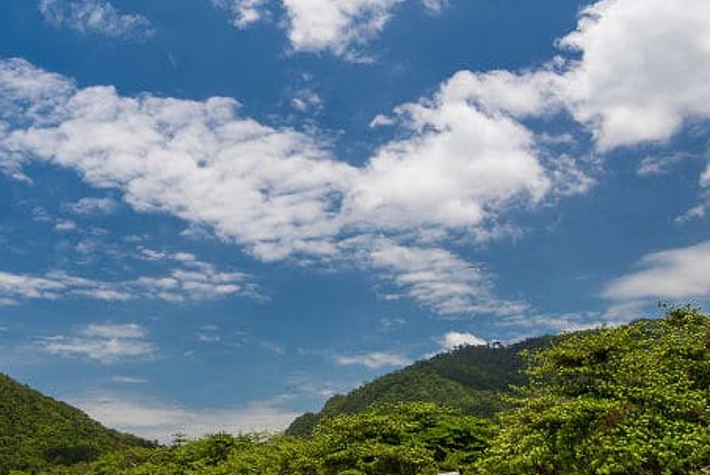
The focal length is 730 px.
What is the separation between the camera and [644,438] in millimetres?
25513

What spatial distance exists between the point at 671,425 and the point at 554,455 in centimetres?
361

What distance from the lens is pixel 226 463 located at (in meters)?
53.4

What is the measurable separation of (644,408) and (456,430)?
63.9 feet

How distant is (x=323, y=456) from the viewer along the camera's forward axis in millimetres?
40813

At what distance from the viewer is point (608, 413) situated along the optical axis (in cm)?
2601

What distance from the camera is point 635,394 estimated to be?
26371 mm

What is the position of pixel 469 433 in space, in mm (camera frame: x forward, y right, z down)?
(44954, 5782, 10984)

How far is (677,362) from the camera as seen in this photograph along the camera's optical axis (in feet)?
92.6

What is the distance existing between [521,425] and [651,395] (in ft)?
13.8

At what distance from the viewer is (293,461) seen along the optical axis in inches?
1725

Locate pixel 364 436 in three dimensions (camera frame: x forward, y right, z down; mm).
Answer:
(40371, -22, 10378)

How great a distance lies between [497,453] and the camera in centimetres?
2921

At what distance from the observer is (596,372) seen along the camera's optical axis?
28511 mm

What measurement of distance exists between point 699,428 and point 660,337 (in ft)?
16.1

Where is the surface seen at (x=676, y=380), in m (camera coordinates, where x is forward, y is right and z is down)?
(27.97, 10.18, 4.64)

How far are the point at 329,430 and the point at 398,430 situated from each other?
150 inches
